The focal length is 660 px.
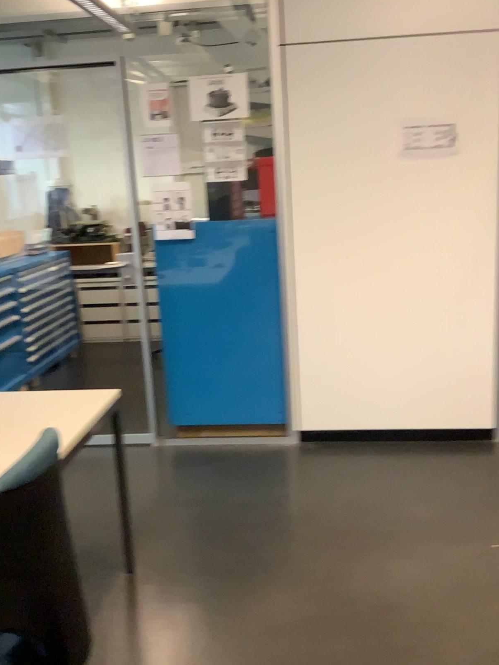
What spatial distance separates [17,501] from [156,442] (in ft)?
7.96

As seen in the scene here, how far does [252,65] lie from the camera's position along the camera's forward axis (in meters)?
3.63

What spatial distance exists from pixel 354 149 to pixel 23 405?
79.7 inches

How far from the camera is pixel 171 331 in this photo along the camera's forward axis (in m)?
3.66

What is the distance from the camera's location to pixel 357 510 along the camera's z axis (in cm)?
291

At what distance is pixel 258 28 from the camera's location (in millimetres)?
3770

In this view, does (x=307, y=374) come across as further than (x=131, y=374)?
No

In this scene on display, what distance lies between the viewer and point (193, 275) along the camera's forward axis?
358cm

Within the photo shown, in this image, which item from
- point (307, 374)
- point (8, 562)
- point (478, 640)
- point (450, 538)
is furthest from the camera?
point (307, 374)

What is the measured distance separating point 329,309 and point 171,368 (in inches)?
37.0

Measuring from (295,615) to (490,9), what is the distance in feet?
9.18

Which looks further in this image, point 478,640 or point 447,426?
point 447,426

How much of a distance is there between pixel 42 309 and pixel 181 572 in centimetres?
296

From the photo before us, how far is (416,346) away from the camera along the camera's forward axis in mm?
3513

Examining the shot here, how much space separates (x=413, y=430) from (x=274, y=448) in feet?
2.55

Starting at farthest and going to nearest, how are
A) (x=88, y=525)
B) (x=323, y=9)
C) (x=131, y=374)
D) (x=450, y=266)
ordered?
(x=131, y=374), (x=450, y=266), (x=323, y=9), (x=88, y=525)

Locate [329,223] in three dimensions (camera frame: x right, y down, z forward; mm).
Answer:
(415, -567, 3402)

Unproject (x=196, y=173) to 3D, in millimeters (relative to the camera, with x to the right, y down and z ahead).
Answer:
(-274, -824, 3415)

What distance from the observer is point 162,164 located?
11.2 feet

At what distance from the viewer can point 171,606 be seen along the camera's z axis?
2.34 meters

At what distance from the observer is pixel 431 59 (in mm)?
3157

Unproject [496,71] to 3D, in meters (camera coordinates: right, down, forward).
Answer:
(1.19, -1.26, 3.14)

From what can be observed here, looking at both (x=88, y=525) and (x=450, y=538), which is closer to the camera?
(x=450, y=538)
